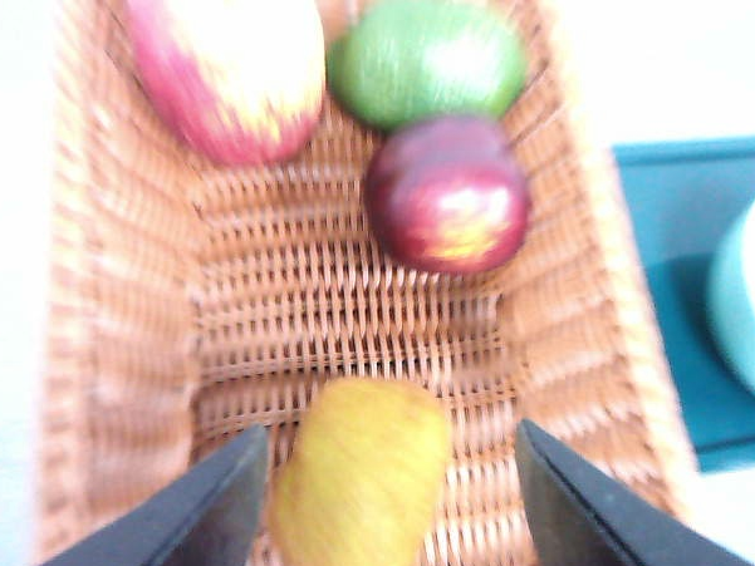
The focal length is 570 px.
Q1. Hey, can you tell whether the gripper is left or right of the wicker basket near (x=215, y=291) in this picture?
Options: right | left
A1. right

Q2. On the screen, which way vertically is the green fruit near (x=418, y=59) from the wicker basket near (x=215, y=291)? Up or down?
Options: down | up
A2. up

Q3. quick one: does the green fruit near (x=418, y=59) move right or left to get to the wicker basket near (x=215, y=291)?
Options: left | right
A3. left

